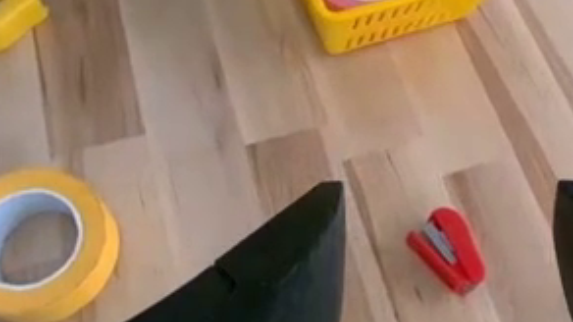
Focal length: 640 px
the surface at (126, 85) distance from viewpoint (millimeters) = 338
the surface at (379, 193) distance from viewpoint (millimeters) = 315
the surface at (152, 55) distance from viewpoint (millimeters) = 345
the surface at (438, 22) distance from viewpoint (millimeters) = 343
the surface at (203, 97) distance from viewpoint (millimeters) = 336
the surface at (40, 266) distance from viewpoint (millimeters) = 302
